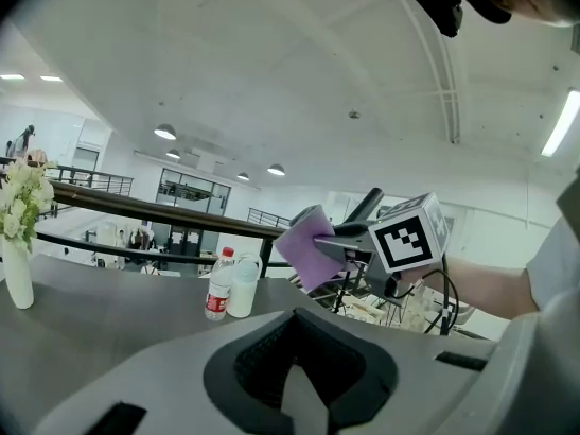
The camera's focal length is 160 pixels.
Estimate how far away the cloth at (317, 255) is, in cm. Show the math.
Real size ≈ 12.6 cm
Edges: (293, 221), (333, 277)
Apparent size = √((333 − 293)² + (277 − 221)²) = 69 px
Depth = focal length × real size / apparent size = 160 × 12.6 / 69 = 29.2 cm
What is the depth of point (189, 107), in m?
2.998
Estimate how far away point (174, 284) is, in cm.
48.9
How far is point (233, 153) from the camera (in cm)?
556.4
